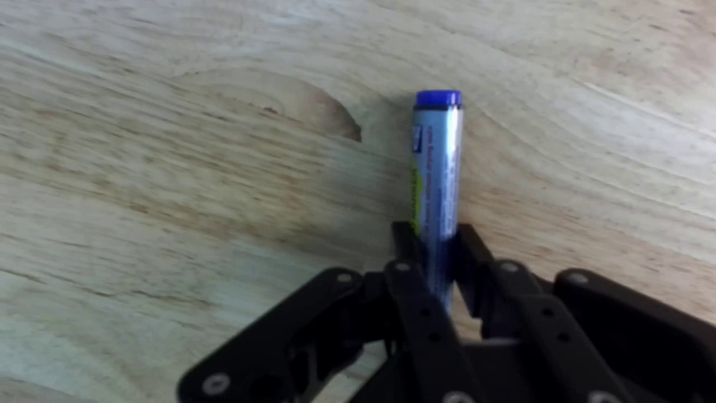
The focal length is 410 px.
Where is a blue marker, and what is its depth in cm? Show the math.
Pixel: (439, 168)
Endpoints: (414, 198), (457, 200)
Size in the image = √((457 − 414)² + (200 − 198)²) = 43 px
Real size ≈ 1.6 cm
Distance from the camera = focal length × real size ÷ size in the image = 410 × 1.6 ÷ 43 = 15.3 cm
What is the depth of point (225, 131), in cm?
16.6
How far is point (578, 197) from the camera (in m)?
0.171
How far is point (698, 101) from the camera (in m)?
0.162
